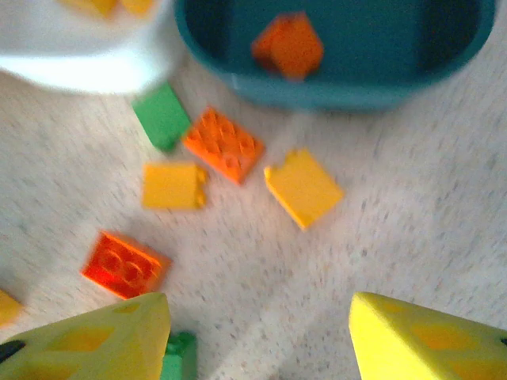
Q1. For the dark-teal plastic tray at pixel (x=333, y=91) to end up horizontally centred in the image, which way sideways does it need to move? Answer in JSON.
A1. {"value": "left"}

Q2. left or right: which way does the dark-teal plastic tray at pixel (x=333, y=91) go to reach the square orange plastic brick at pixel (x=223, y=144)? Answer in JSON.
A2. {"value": "left"}

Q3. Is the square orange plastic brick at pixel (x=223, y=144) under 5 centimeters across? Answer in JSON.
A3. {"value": true}

